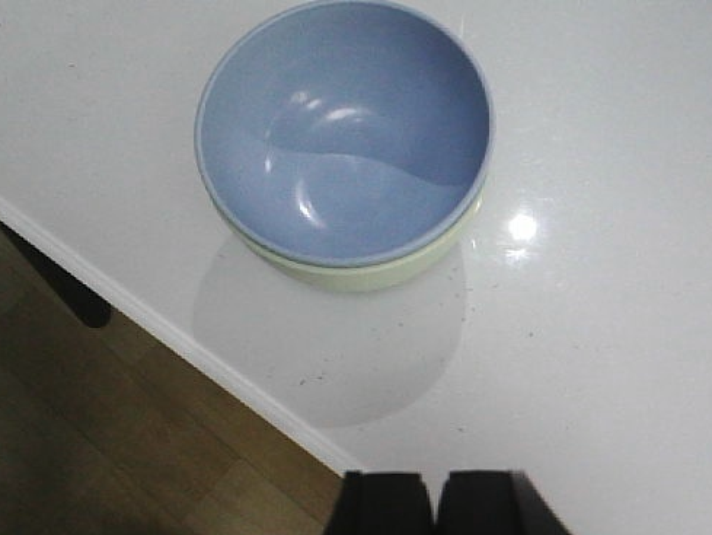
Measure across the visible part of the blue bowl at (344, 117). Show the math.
Actual size ≈ 13.4 cm
Opposite edges: (195, 134), (491, 134)
Apparent size = 491 − 195 = 296 px
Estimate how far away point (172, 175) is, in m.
0.405
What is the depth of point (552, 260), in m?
0.381
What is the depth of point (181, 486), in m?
1.107
